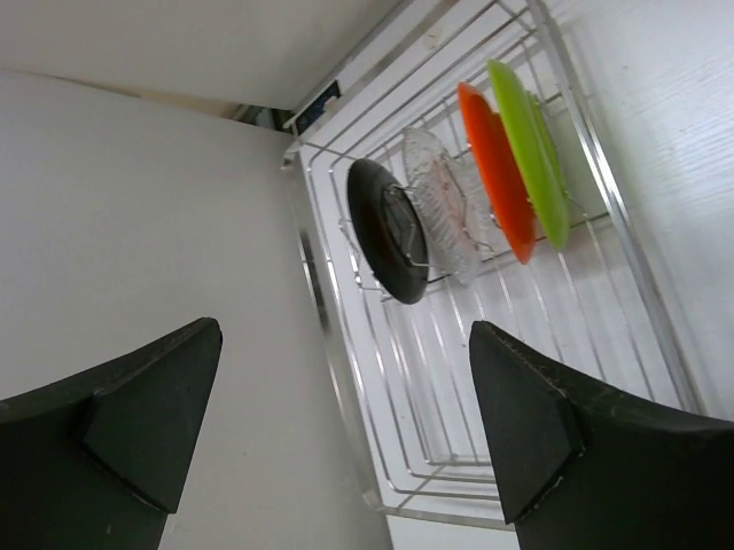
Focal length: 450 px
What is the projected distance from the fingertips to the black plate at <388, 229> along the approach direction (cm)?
Approximately 20.7 centimeters.
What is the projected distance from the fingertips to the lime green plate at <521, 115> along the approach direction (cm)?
Approximately 17.6 centimeters.
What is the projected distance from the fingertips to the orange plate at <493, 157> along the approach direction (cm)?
Approximately 16.3 centimeters.
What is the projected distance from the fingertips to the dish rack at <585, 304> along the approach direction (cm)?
Approximately 14.9 centimeters.
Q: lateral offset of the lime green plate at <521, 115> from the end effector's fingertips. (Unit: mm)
Right 106 millimeters.
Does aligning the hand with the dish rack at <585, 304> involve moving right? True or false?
True.
